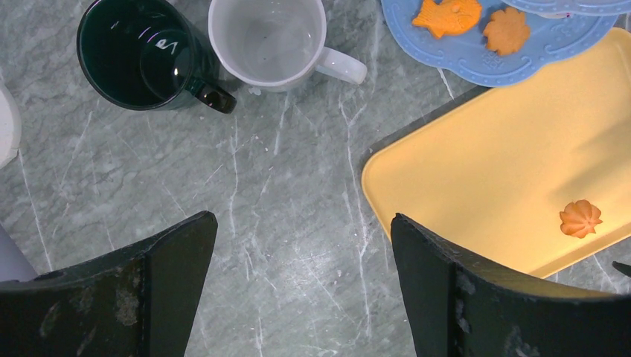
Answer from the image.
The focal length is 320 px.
Q1. Which side of the yellow tray at column 524, row 152 would you tap to send it toward the middle of the picture, left or right?
A1. right

Q2. Should the camera swing right or left to carry the yellow tray at column 524, row 152 away from the centre of the view?
A2. left

